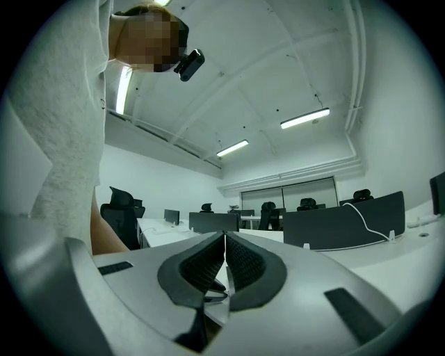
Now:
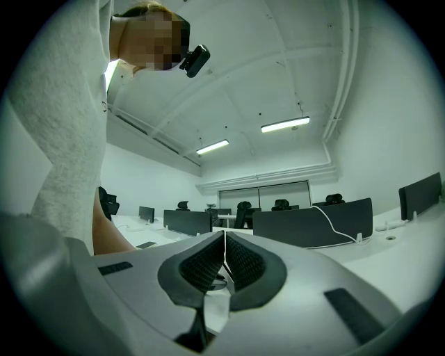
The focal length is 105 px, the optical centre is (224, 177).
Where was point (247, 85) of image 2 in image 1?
[261, 83]
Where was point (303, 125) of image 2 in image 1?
[323, 117]
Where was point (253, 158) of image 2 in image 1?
[274, 157]
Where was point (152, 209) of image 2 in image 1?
[177, 212]
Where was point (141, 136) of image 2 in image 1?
[162, 144]
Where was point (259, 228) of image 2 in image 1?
[289, 229]
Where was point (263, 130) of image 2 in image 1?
[282, 126]
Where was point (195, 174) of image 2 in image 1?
[216, 176]
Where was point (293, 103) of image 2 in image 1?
[310, 96]
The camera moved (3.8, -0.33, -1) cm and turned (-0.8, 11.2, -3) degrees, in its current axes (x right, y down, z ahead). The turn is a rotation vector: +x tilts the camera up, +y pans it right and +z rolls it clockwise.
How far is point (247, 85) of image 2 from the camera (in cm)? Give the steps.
In image 1: (261, 83)
Lens distortion: too large to triangulate
Depth by eye ≈ 179.4 cm
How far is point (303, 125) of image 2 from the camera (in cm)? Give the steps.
In image 1: (323, 117)
Lens distortion: too large to triangulate
Depth by eye ≈ 249.2 cm
